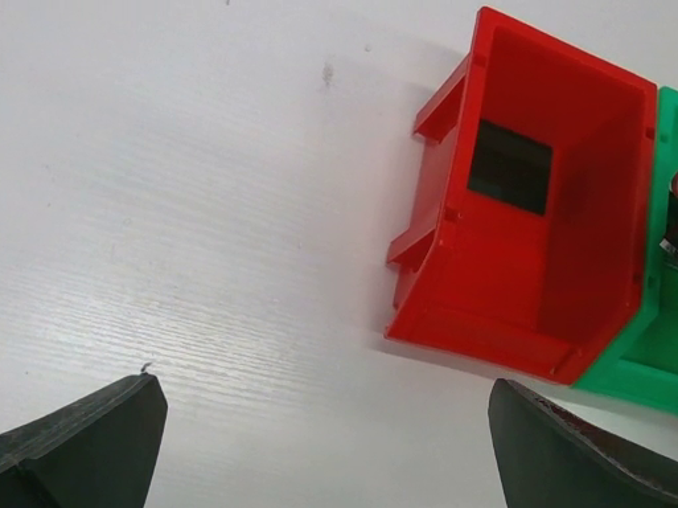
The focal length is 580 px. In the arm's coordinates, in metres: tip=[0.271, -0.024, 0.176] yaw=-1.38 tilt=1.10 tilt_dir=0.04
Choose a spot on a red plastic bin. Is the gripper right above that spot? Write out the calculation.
Red plastic bin: at (518, 252)
Spot straight below the gripper: (247, 411)
Gap right in the image ≈ 0.173 m
Gap up in the image ≈ 0.105 m
Image right, in the arm's axes = (cos(yaw), sin(yaw)) = (cos(-1.38), sin(-1.38)) = (0.190, -0.982)
Image up, in the arm's axes = (-sin(yaw), cos(yaw)) = (0.982, 0.190)
Move = gap right × image right + gap up × image up = 0.173 × (0.190, -0.982) + 0.105 × (0.982, 0.190) = (0.136, -0.150) m
Goal = tip + move = (0.271, -0.024) + (0.136, -0.150) = (0.407, -0.174) m
Length of the move = √(0.136² + (-0.150)²) = 0.202 m
Lined up (within 0.02 m)? 0.202 ≥ 0.02, so no
